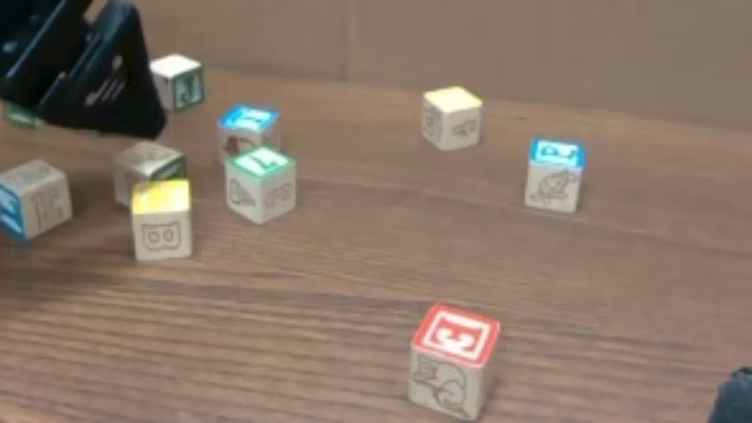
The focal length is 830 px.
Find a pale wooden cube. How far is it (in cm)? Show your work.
Position in the image: (457, 337)
Endpoints: (438, 411), (463, 312)
Size in the image = sqrt((463 - 438)^2 + (411 - 312)^2) = 102 px
Actual size: about 4.1 cm
Depth = focal length * actual size / size in the image = 830 * 4.1 / 102 = 33.4 cm
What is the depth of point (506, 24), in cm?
60.4
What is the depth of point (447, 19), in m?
0.615
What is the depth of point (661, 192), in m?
0.500
